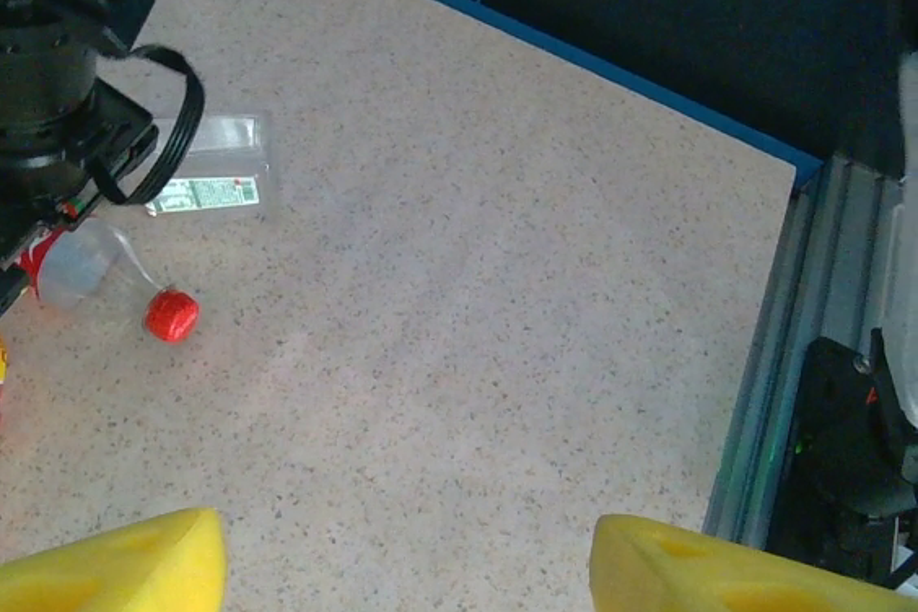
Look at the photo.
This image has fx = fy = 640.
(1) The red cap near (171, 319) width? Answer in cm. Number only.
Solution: 2.9
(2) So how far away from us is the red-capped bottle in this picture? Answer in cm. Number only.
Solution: 37.7
